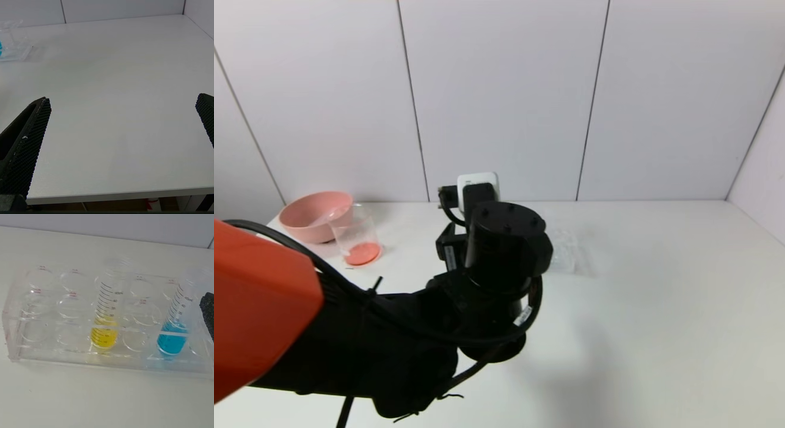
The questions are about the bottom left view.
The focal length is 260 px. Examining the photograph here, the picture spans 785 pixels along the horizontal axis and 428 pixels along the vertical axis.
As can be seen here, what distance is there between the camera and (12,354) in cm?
29.6

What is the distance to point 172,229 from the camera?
0.461 metres

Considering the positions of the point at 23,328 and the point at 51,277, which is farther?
the point at 51,277

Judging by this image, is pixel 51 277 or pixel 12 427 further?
pixel 51 277

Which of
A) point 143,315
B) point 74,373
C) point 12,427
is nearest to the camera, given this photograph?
point 12,427

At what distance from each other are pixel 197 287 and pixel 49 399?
0.183 m

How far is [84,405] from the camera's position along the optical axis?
0.280m

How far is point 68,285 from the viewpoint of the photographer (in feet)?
1.246

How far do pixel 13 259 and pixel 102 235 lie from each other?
0.542ft

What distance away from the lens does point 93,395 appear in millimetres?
288

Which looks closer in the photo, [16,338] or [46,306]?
[16,338]

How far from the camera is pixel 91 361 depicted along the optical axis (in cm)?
31.2

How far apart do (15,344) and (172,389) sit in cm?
18.8

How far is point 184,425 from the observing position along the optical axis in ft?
0.946

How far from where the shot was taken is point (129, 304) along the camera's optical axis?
1.243 feet

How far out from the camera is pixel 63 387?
0.286 m

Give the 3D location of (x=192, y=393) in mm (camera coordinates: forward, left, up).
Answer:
(313, -96, -82)

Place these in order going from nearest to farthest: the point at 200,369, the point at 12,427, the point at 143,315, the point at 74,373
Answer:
the point at 12,427 → the point at 74,373 → the point at 200,369 → the point at 143,315

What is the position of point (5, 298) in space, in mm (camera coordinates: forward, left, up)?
(345, 139, 30)

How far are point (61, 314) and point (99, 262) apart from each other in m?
0.127

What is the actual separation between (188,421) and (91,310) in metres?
0.173

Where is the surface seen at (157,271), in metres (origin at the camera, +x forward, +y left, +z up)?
(0.432, -0.081, 0.080)

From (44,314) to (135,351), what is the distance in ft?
0.413
